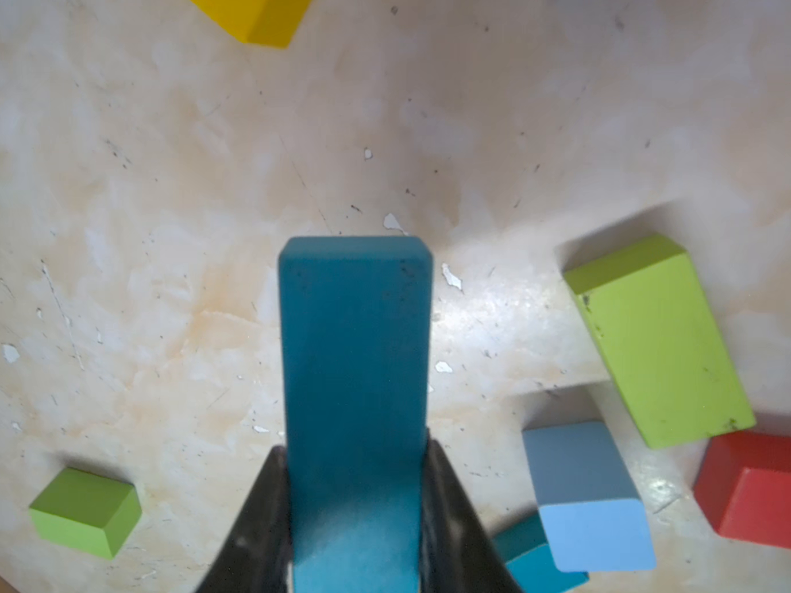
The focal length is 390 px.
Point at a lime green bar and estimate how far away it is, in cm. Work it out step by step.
Pixel: (659, 344)
Opposite edges: (619, 249), (702, 438)
Apparent size = √((702 - 619)² + (438 - 249)²) = 206 px
True size ≈ 6.3 cm
Distance = focal length × true size / apparent size = 390 × 6.3 / 206 = 11.9 cm
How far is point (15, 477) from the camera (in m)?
0.255
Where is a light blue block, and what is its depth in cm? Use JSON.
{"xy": [587, 492], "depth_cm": 12.5}
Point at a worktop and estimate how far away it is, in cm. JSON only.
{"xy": [229, 182], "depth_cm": 14.7}
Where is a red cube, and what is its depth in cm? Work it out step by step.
Pixel: (775, 490)
Opposite edges: (764, 545), (786, 436)
Apparent size = √((786 - 764)² + (545 - 436)²) = 111 px
True size ≈ 3.5 cm
Distance = focal length × true size / apparent size = 390 × 3.5 / 111 = 12.3 cm
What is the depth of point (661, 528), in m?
0.156
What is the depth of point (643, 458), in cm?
14.7
